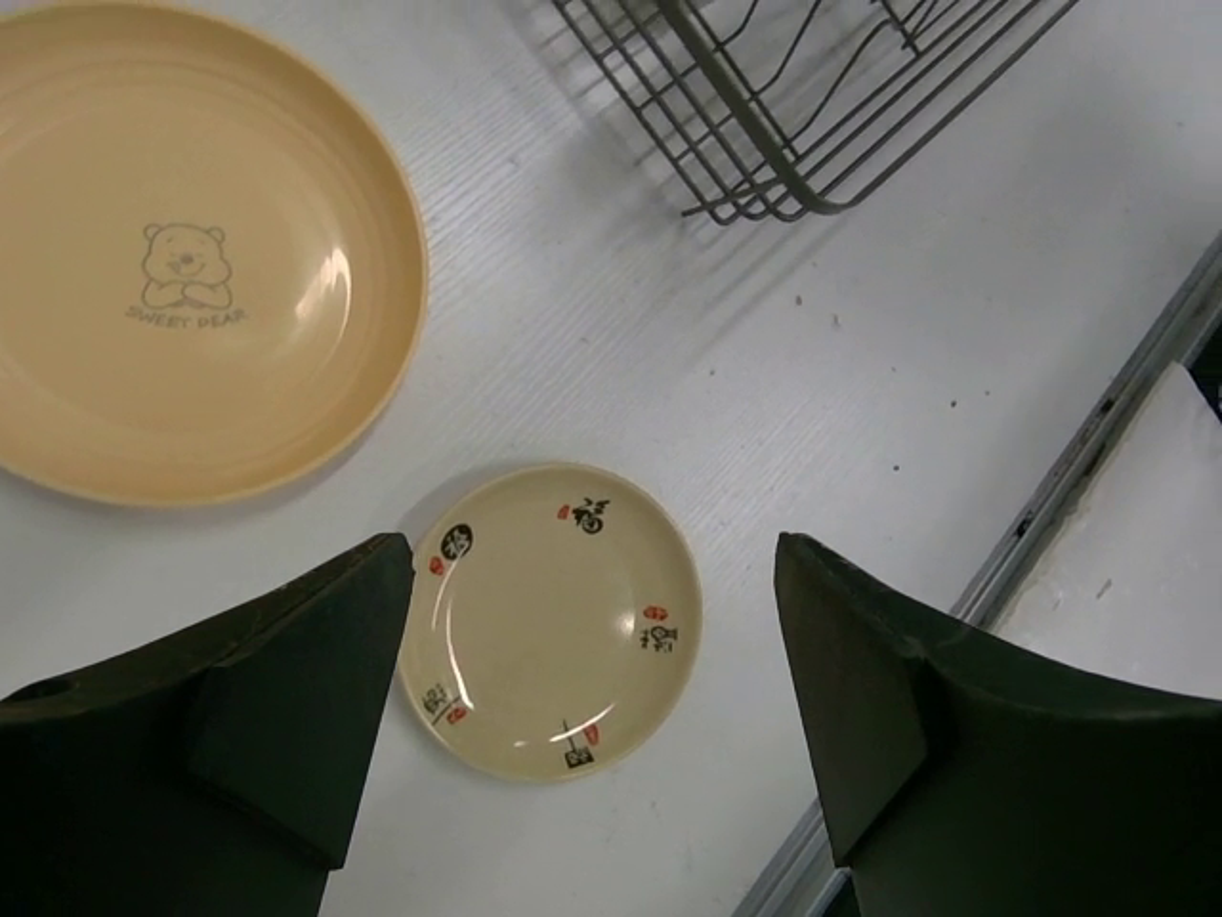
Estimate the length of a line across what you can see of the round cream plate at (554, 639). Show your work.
True size ≈ 15.2 cm
Edge pixels: (529, 778), (577, 466)
Apparent size = √((577 − 529)² + (778 − 466)²) = 316 px
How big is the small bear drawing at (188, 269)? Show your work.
True size ≈ 3.4 cm
Edge pixels: (188, 224), (188, 304)
Apparent size = 304 − 224 = 80 px
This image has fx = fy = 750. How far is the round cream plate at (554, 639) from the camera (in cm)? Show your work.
Depth = focal length × true size / apparent size = 750 × 15.2 / 316 = 36.1 cm
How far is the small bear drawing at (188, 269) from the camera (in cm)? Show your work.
Depth = focal length × true size / apparent size = 750 × 3.4 / 80 = 31.9 cm
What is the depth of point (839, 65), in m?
0.438
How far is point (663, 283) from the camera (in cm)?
39.6
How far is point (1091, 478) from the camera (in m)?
0.506
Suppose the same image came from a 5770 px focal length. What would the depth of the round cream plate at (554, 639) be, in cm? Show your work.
Depth = focal length × true size / apparent size = 5770 × 15.2 / 316 = 277.5 cm
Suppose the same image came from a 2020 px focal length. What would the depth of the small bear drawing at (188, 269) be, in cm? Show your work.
Depth = focal length × true size / apparent size = 2020 × 3.4 / 80 = 85.8 cm
